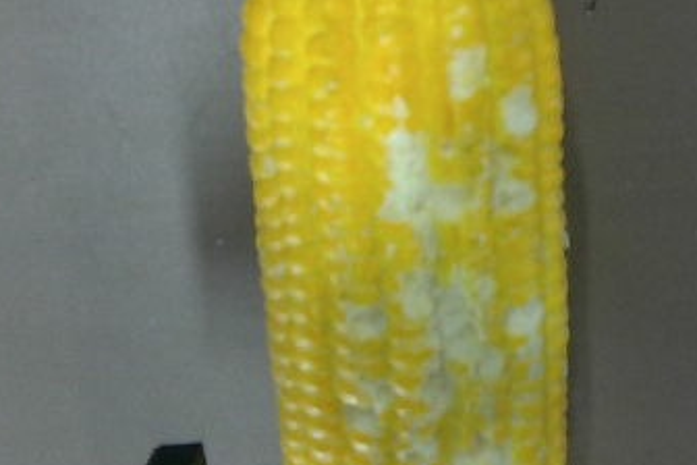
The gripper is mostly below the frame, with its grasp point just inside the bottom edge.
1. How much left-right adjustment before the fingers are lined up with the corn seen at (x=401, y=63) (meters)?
left by 0.015 m
